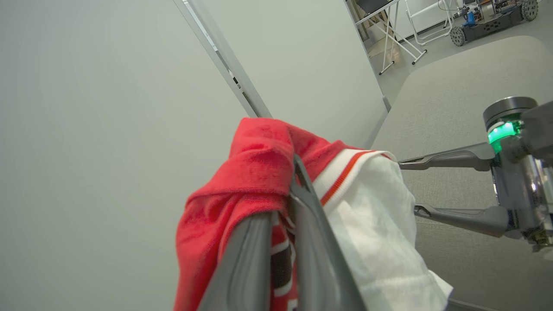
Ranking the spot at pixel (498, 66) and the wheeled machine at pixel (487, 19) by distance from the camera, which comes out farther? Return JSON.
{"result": "wheeled machine at pixel (487, 19)"}

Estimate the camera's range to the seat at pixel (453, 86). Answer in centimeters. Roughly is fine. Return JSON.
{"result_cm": 73}

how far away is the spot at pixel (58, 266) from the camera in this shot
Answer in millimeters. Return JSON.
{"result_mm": 402}

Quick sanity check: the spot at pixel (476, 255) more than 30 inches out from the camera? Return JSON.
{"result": false}

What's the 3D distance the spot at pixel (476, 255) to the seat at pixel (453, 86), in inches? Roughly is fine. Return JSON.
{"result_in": 25}

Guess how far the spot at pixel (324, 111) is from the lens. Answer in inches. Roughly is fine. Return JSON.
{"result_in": 39}

